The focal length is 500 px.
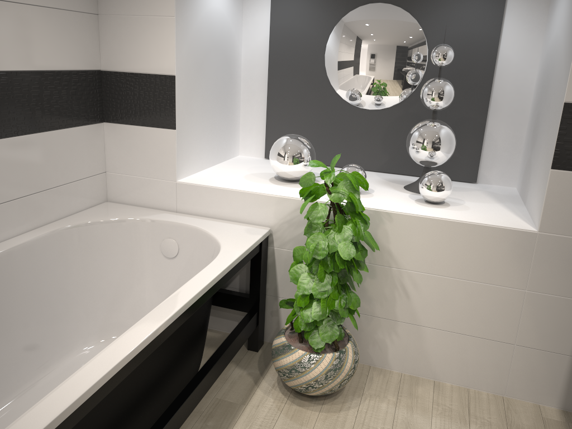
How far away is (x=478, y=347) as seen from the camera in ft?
7.78

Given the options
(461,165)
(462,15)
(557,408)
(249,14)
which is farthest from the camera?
(249,14)

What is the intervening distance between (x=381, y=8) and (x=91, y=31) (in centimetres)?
161

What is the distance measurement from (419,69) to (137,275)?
6.48 ft

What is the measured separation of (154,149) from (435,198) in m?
1.49

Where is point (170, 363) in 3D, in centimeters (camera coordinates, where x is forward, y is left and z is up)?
(194, 45, -65)

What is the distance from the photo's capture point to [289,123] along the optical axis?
3.25 meters

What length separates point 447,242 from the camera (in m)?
2.29

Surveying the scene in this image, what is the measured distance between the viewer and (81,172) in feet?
8.59

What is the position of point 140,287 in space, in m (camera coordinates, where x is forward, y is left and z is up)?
(2.65, 0.78, -0.48)

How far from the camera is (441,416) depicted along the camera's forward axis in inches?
87.9

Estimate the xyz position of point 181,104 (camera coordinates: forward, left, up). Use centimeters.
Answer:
(262, 55, 50)

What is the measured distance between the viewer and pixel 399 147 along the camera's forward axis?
10.1 ft

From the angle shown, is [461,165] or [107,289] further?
[461,165]

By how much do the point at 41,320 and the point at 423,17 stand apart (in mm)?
2565

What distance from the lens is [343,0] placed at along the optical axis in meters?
2.96

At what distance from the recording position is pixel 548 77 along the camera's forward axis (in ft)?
7.86

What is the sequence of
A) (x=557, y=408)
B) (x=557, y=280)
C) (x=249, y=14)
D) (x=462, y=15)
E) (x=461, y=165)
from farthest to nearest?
1. (x=249, y=14)
2. (x=461, y=165)
3. (x=462, y=15)
4. (x=557, y=408)
5. (x=557, y=280)

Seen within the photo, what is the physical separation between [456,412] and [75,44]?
253cm

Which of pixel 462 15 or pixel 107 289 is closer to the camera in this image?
pixel 107 289

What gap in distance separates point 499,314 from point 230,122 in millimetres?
1951

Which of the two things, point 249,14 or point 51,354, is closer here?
point 51,354

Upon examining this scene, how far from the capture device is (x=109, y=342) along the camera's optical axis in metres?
2.60
